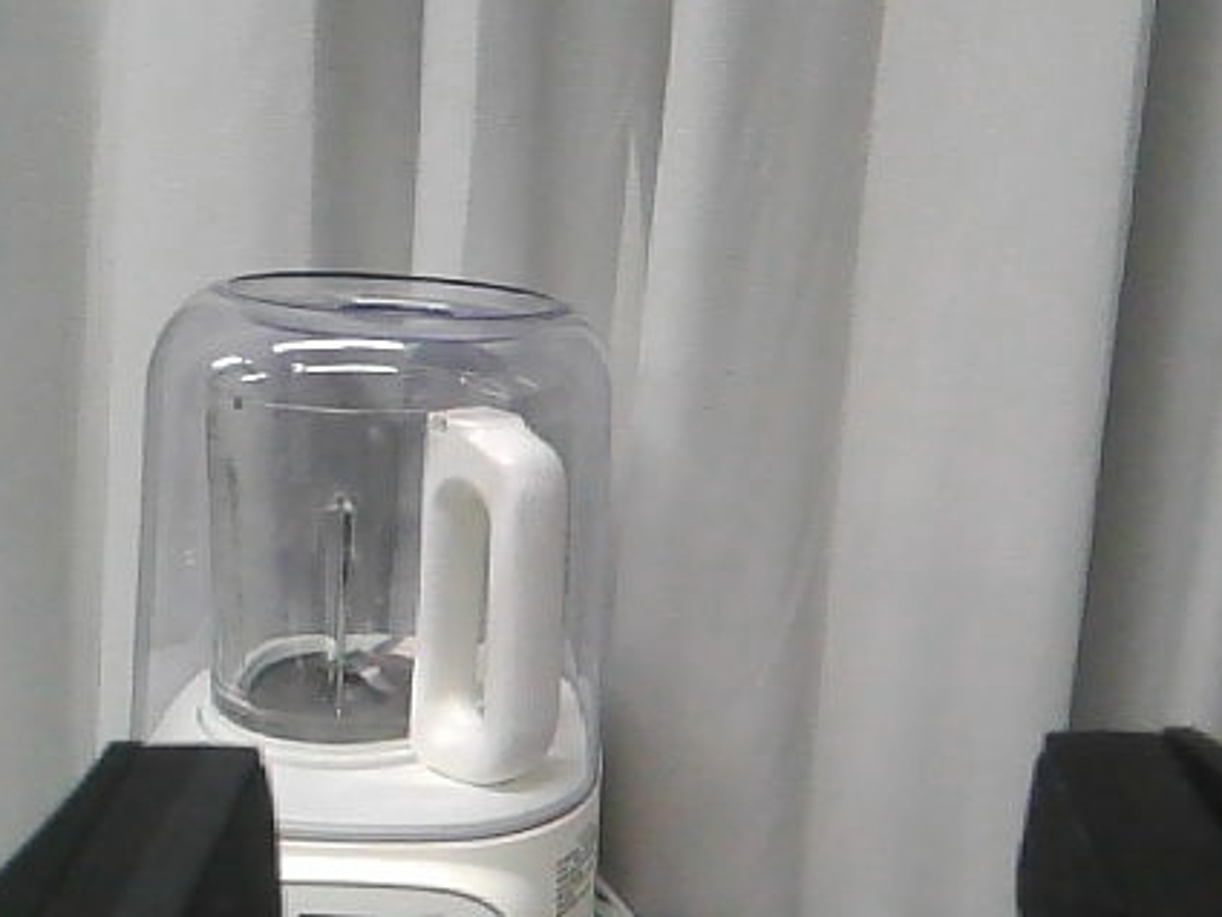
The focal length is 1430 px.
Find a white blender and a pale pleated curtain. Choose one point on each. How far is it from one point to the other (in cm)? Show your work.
White blender: pixel (387, 762), depth ≈ 58.9 cm
Pale pleated curtain: pixel (943, 240), depth ≈ 72.3 cm
Gap across the image ≈ 34.7 cm
Depth gap = 72.3 - 58.9 = 13.4 cm
Total distance = √(gap across the image² + depth gap²) = √(34.7² + 13.4²) = 37.2 cm
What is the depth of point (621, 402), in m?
0.715
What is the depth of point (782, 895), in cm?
77.1
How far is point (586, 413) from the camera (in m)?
0.591
